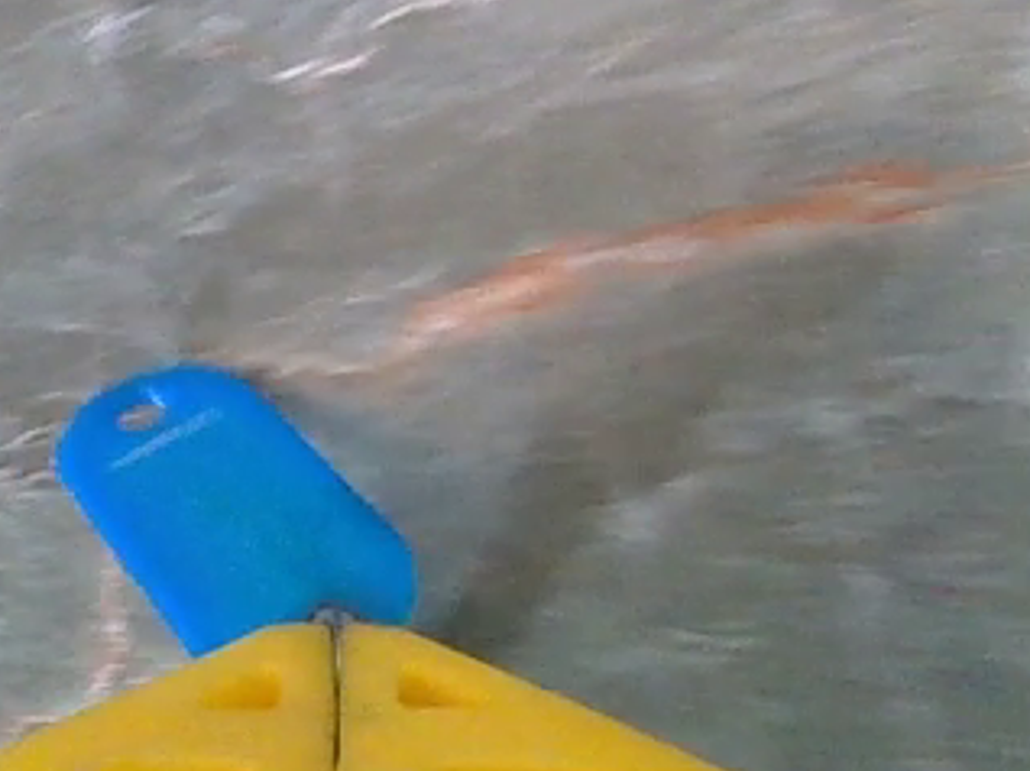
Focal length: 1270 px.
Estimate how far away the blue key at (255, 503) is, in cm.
12.7
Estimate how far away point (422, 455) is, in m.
0.132
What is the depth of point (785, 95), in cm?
12.0
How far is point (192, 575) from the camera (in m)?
0.121
